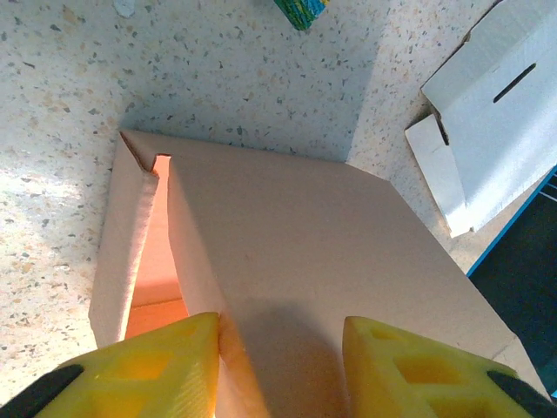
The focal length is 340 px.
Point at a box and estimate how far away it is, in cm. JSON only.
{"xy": [285, 244], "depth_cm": 12.3}
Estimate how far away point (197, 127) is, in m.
0.160
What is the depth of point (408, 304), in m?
0.131
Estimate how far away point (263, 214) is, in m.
0.131
